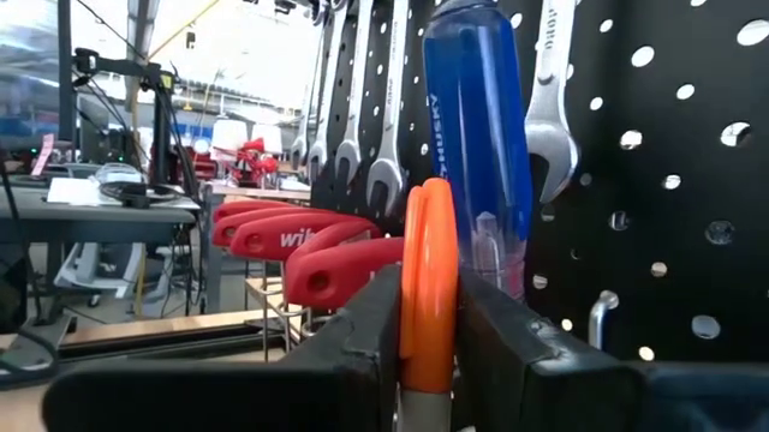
Q: Fingertip proximity: the blue-handled screwdriver at (481, 133) or the orange handle at (429, 301)?
A: orange handle
Q: I want to know the distance between the gripper fingertips and the orange-handled screwdriver at (429, 253). (in centimeters)
A: 2.1
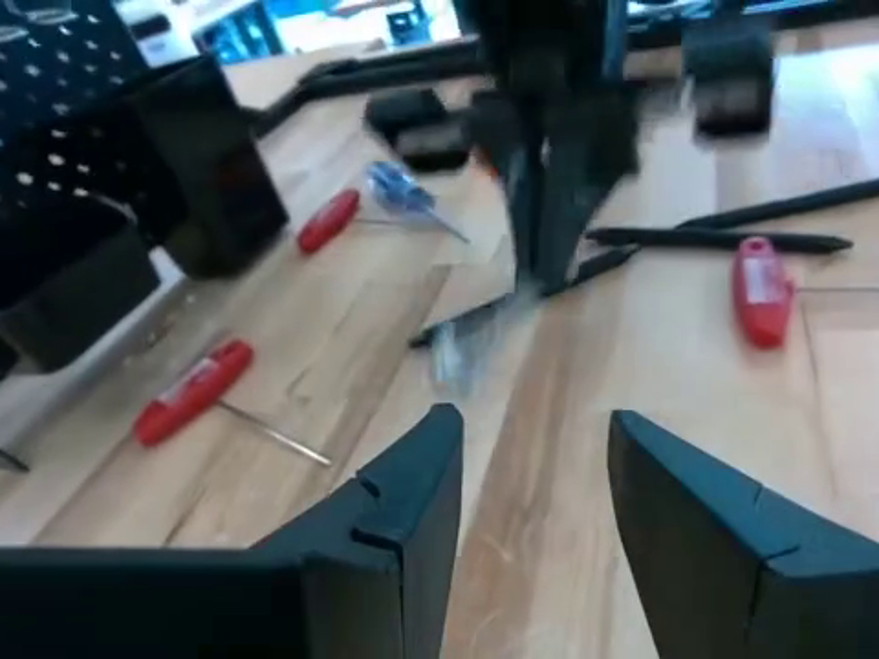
Q: I want to know the distance between the gripper fingertips and the wrench at (460, 348). (in centimeters)
A: 21.6
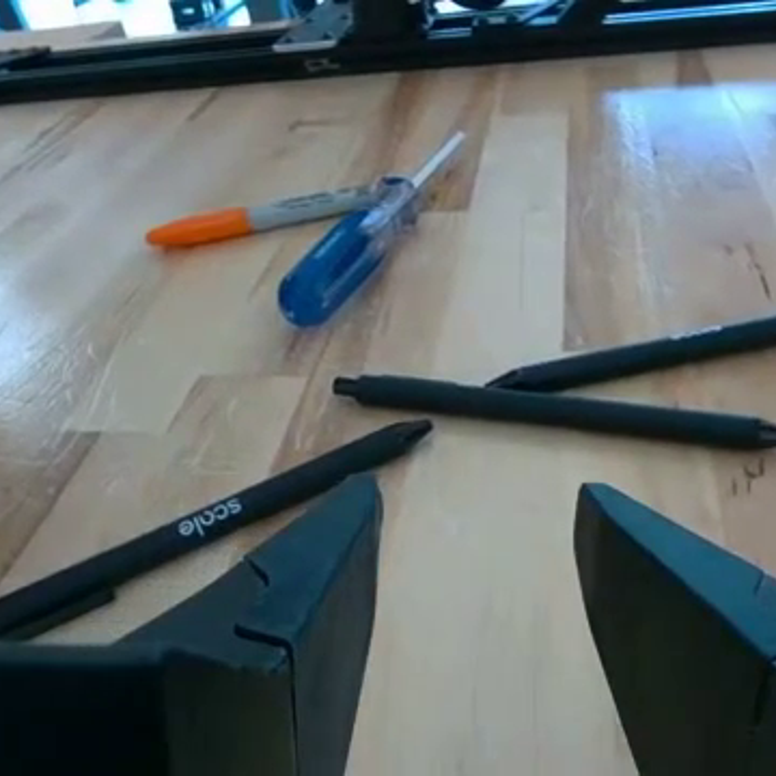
Q: I want to know the distance between the gripper fingertips and the blue-handled screwdriver at (345, 255). (in centimeters)
A: 19.9
